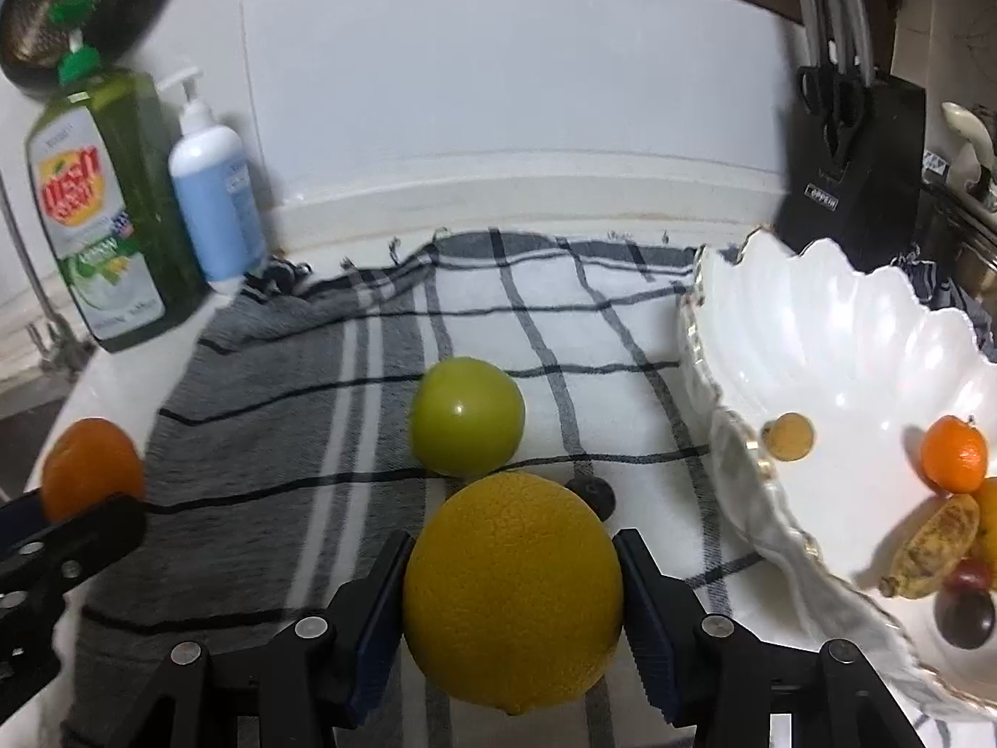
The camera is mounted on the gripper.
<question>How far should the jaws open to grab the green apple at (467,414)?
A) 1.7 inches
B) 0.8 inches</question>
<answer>A) 1.7 inches</answer>
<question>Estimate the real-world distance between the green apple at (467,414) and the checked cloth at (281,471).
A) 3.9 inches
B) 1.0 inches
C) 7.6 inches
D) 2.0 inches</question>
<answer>A) 3.9 inches</answer>
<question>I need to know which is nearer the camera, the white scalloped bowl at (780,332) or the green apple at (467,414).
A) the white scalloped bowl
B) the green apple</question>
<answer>B) the green apple</answer>
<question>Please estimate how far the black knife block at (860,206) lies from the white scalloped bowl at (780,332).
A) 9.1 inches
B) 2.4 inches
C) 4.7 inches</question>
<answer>A) 9.1 inches</answer>
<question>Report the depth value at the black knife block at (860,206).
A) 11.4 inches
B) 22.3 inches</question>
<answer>A) 11.4 inches</answer>
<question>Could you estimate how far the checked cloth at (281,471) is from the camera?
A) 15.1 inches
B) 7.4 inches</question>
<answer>B) 7.4 inches</answer>
